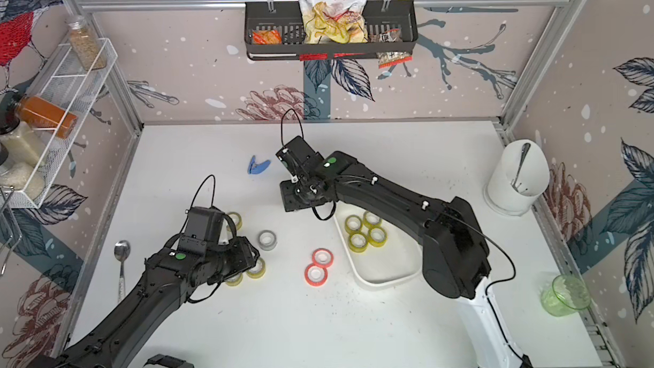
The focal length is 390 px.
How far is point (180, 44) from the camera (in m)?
1.073
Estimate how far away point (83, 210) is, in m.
1.002
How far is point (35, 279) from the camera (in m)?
0.827
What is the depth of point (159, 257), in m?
0.613
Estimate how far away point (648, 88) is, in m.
0.761
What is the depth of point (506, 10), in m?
1.015
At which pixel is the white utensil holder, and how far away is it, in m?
(521, 170), 0.973 m
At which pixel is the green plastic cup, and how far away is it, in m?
(565, 296), 0.867 m
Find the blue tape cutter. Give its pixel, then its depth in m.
(255, 169), 1.096 m
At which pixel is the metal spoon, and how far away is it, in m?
(122, 250), 0.937 m
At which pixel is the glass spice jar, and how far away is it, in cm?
(86, 48), 86.5 cm
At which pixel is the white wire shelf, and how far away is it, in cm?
(54, 116), 73.3 cm
